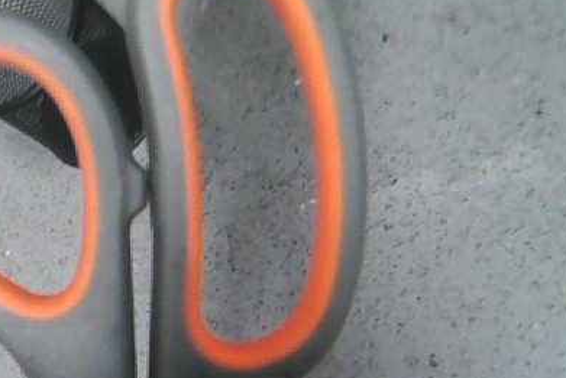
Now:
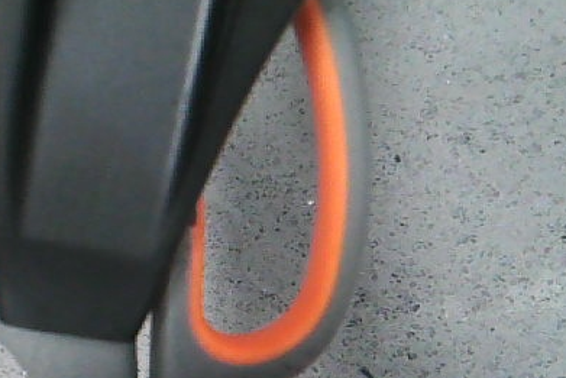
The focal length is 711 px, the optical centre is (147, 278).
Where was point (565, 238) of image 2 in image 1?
[538, 113]
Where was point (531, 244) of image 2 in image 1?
[507, 119]
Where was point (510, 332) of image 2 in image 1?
[481, 202]
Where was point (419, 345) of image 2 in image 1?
[395, 216]
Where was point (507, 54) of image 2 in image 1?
out of view
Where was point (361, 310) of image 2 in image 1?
hidden
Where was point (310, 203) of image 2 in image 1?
[296, 83]
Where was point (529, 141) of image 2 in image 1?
[510, 20]
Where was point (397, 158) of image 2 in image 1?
[384, 38]
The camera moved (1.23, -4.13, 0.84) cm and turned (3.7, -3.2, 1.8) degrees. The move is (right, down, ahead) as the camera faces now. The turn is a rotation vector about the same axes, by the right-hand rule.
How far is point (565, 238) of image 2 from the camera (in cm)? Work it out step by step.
In image 1: (538, 113)
Lens distortion: too large to triangulate
Estimated depth ≈ 30.4 cm
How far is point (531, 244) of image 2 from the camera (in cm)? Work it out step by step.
In image 1: (507, 119)
Lens distortion: small
Without the rotation = (507, 119) rotated by (-3.7, 3.2, -1.8) degrees = (549, 151)
Parallax in y = 151 - 244 = -93 px
Pixels from centre = 151 - 278 = -127 px
Depth = (focal length * move down - pixels from centre * move ahead) / parallax = (711 * (-4.13) - (-127) * 0.84) / (-93) = (-2936.43 - (-106.68)) / (-93) = -2829.75 / (-93) = 30.4 cm
